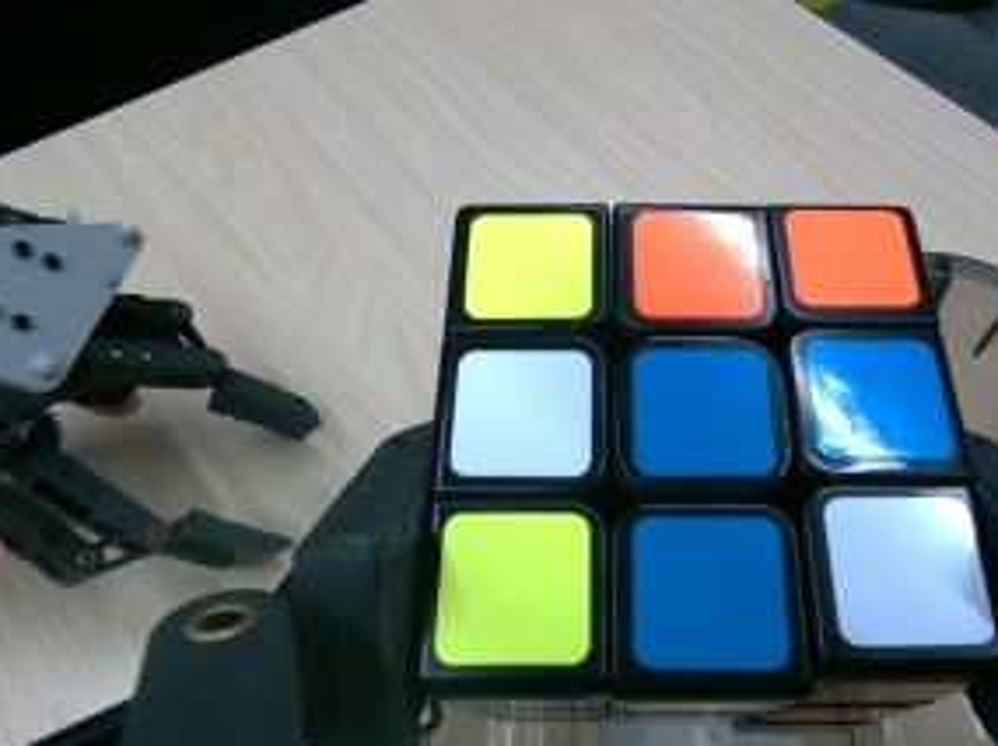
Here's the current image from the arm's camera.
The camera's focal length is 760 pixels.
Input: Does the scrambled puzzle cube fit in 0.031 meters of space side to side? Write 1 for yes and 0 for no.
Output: 0
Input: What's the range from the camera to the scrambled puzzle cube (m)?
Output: 0.081 meters
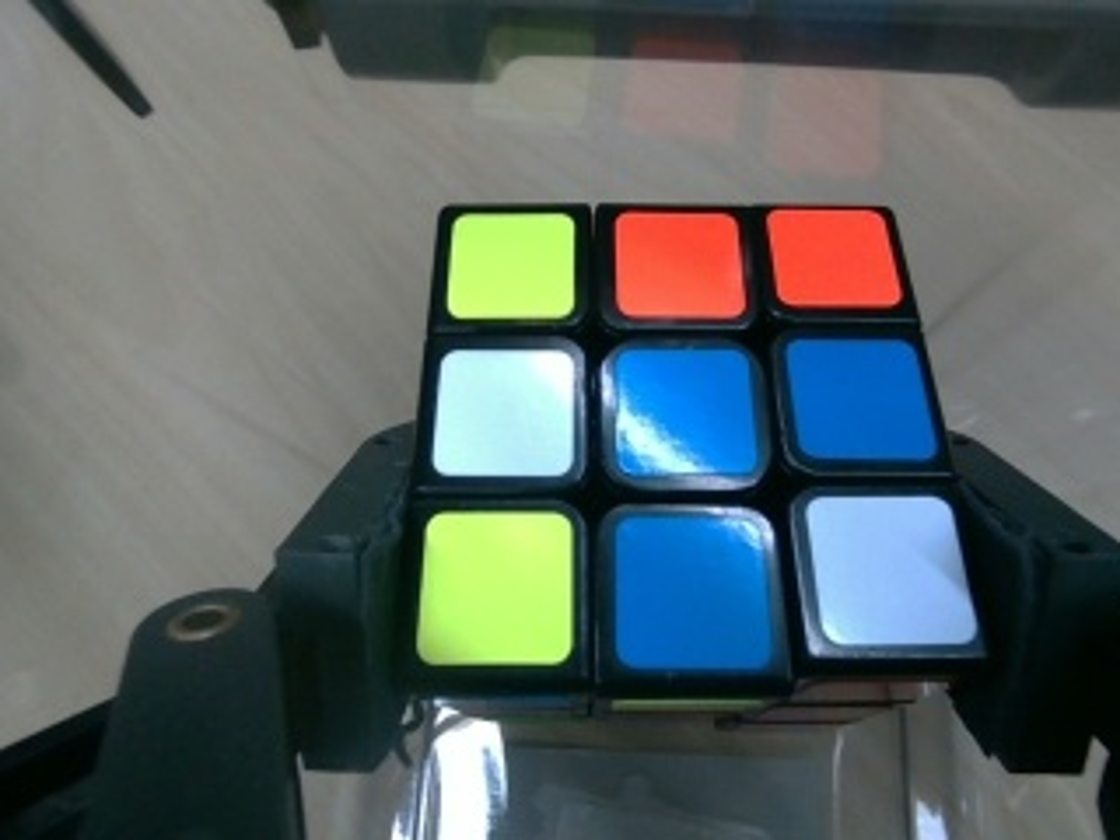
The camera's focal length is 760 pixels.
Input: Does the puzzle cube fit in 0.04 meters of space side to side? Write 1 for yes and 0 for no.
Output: 0
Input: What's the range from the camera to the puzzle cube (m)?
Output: 0.082 meters
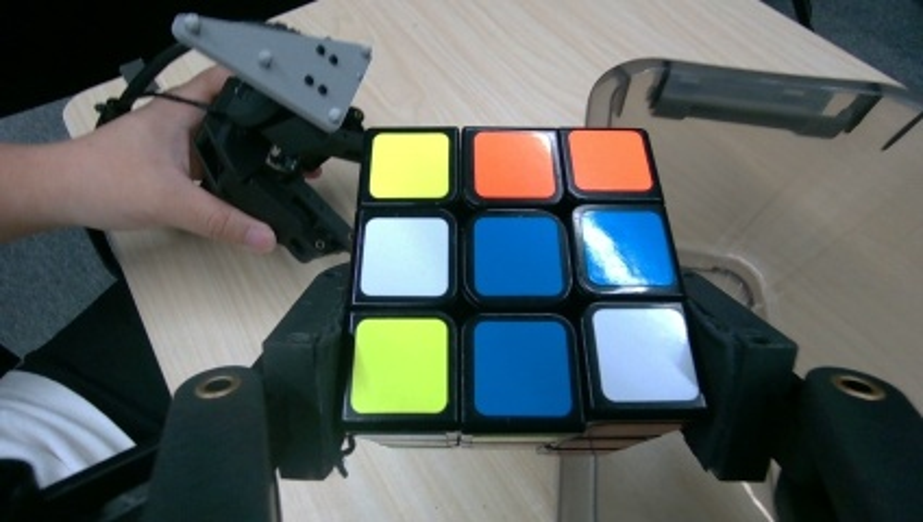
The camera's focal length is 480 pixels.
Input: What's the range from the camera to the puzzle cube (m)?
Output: 0.081 meters
